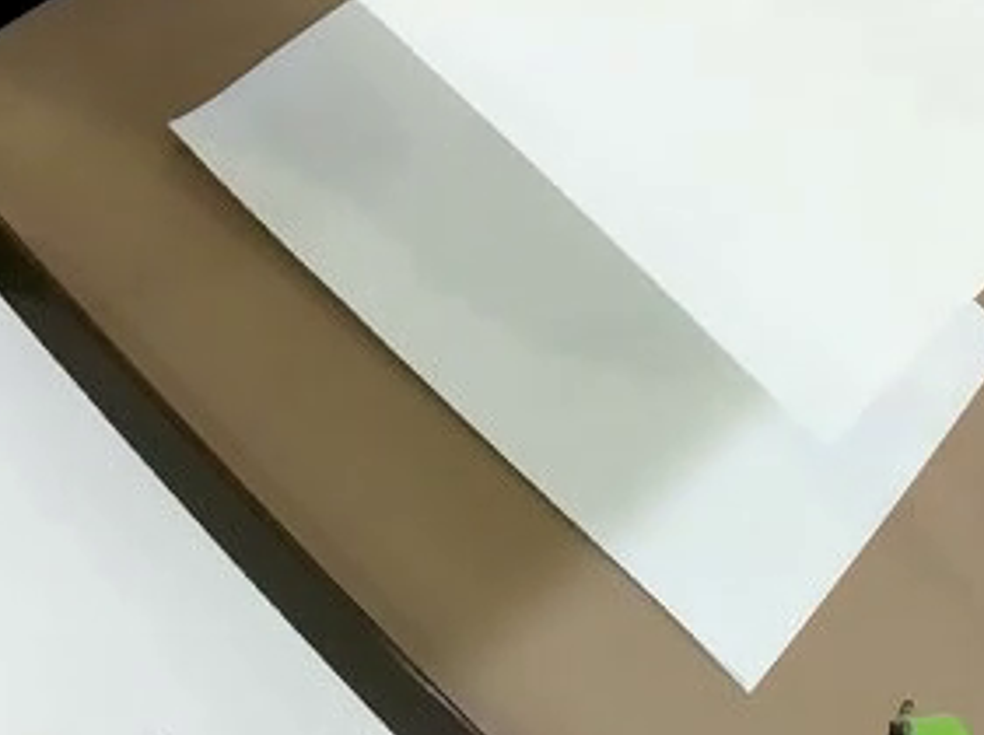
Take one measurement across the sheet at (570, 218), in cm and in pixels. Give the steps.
Real span ≈ 29.8 cm
Opposite edges: (350, 7), (883, 519)
Apparent span = sqrt((883 - 350)^2 + (519 - 7)^2) = 739 px
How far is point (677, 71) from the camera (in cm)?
32.2
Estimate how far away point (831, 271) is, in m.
0.323
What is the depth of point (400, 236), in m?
0.472
